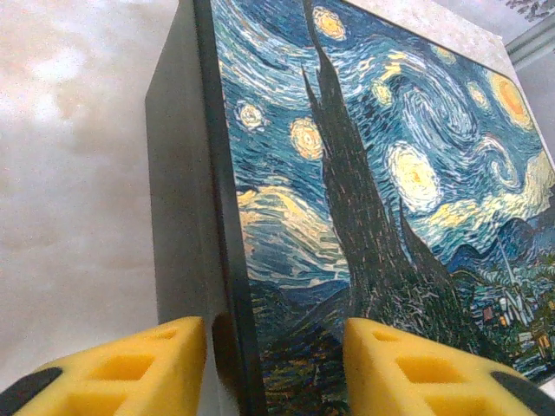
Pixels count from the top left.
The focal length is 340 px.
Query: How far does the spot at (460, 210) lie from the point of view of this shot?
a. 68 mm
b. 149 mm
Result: b
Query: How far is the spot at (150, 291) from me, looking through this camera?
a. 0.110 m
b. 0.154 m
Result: b
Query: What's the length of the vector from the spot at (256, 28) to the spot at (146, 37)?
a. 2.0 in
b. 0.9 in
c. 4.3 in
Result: c
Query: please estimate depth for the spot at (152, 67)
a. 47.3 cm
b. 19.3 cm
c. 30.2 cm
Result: b
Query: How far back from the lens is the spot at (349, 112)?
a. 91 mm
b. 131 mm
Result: b
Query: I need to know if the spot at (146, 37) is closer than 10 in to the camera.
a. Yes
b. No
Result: a
